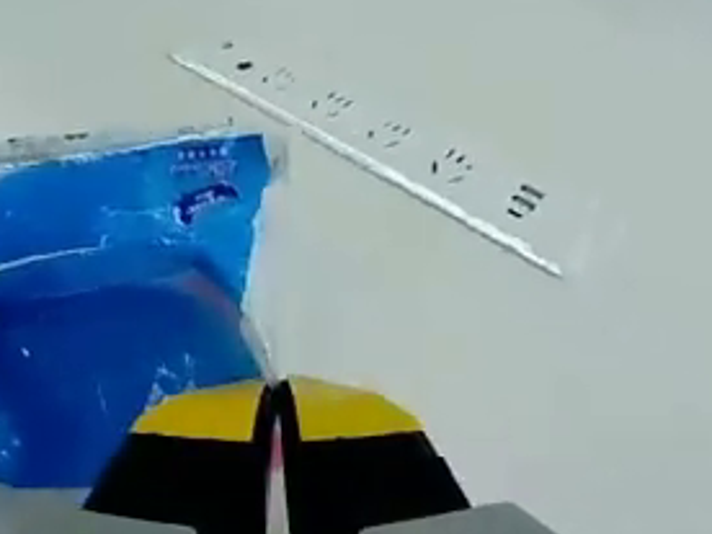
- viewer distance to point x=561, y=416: 20.0 cm
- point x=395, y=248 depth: 25.1 cm
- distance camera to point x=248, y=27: 38.8 cm
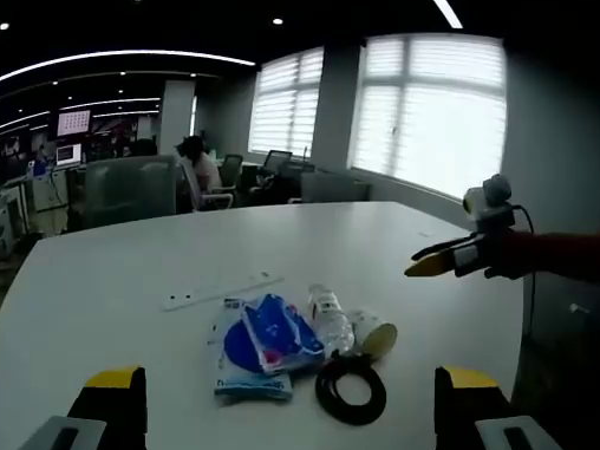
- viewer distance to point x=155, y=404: 22.8 cm
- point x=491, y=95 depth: 154.5 cm
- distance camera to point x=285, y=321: 37.5 cm
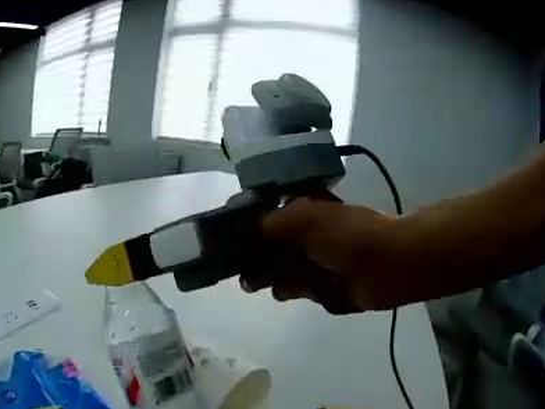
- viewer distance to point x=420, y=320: 59.4 cm
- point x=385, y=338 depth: 48.0 cm
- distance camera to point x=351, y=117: 220.1 cm
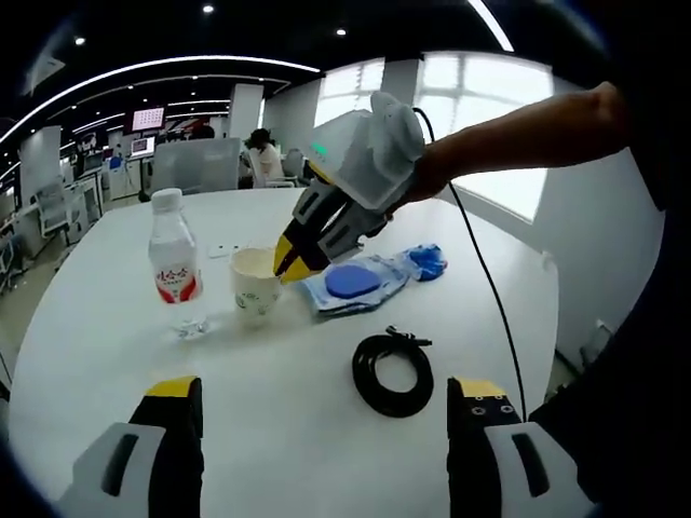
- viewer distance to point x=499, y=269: 54.8 cm
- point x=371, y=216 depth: 20.1 cm
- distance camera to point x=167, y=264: 18.6 cm
